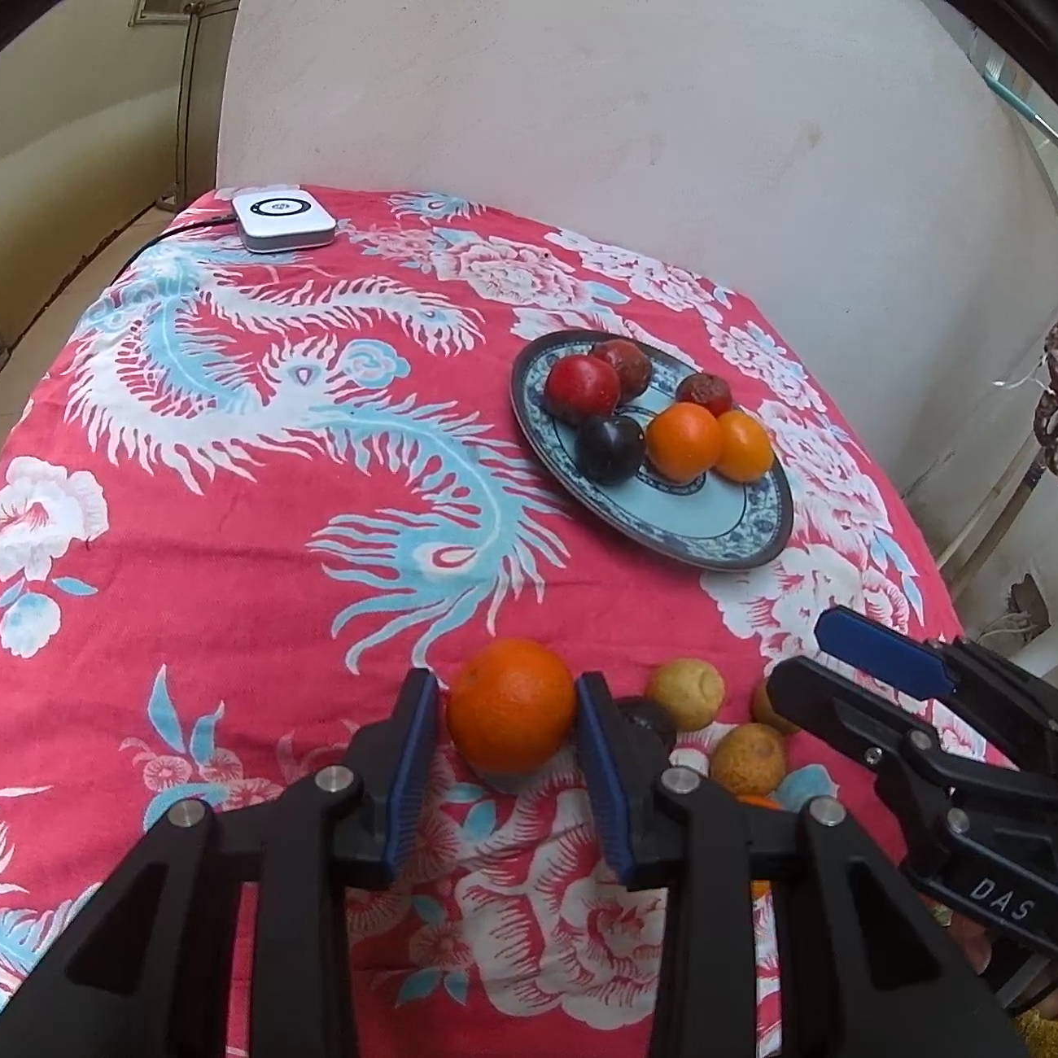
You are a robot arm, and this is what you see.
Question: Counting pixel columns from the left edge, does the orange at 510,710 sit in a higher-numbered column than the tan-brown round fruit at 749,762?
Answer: no

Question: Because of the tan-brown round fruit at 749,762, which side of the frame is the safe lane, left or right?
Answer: left

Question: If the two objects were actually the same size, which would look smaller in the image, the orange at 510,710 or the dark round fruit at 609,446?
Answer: the dark round fruit

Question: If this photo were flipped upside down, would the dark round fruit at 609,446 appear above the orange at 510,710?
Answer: no

